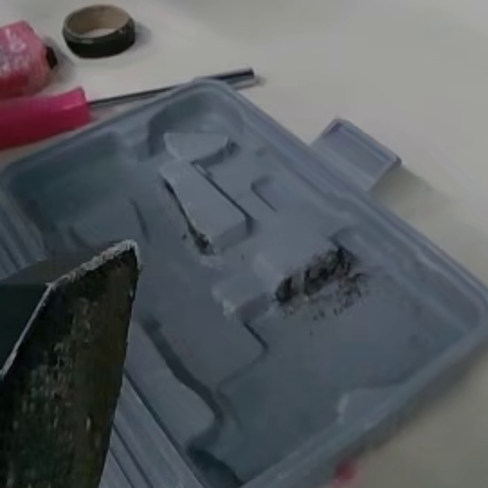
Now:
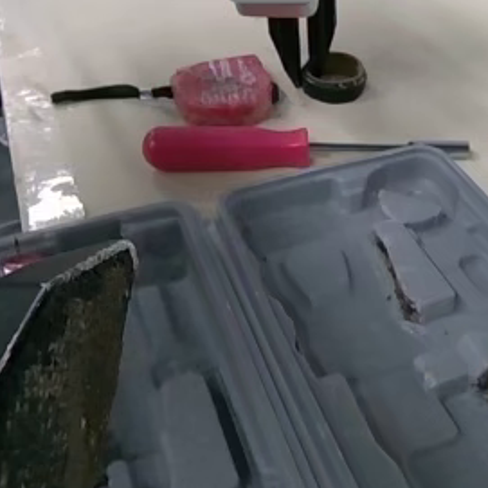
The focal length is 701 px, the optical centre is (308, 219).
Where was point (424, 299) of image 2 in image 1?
[215, 230]
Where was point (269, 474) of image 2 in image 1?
hidden
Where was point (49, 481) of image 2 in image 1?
on the gripper
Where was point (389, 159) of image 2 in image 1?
[169, 100]
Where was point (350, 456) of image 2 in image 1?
[152, 399]
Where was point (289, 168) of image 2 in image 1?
[68, 131]
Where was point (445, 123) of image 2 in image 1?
[228, 53]
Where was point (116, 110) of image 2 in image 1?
out of view
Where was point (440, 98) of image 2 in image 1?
[221, 29]
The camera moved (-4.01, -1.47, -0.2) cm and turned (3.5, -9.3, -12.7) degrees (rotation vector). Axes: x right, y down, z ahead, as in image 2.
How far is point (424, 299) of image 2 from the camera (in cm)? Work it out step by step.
Match in image 1: (215, 230)
Lens distortion: small
Without the rotation = (215, 230) rotated by (-3.5, 9.3, 12.7) degrees = (323, 264)
Shift in x = 323 - 424 = -101 px
Pixels from centre = 323 - 308 = 15 px
Depth = (focal length × move right - pixels from centre × move ahead) / shift = (701 × (-4.01) - 15 × (-0.2)) / (-101) = (-2811.01 - (-3)) / (-101) = -2808.01 / (-101) = 27.8 cm
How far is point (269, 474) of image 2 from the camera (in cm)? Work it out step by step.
Match in image 1: hidden, so can't triangulate
Depth by eye ≈ 22.3 cm
